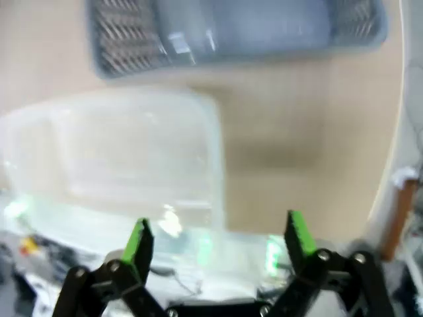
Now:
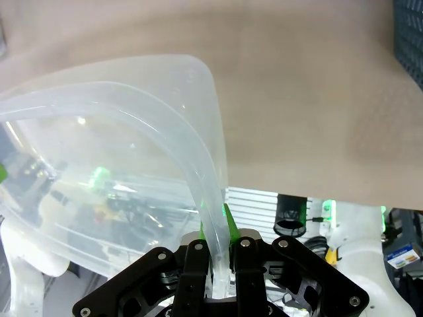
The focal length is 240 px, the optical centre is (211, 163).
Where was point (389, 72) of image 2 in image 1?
[159, 69]
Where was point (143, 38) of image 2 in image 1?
[13, 80]
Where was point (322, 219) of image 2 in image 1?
hidden
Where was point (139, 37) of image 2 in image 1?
[12, 79]
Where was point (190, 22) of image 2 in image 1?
[32, 65]
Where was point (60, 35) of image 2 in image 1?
out of view
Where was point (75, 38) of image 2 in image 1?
out of view
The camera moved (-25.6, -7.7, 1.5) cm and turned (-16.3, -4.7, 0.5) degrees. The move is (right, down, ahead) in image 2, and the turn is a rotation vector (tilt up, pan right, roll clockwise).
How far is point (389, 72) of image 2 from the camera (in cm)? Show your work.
Match in image 1: (159, 69)
Lens distortion: too large to triangulate
Depth by eye ≈ 21.6 cm
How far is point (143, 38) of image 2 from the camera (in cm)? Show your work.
Match in image 1: (13, 80)
Lens distortion: too large to triangulate
Depth by eye ≈ 27.6 cm
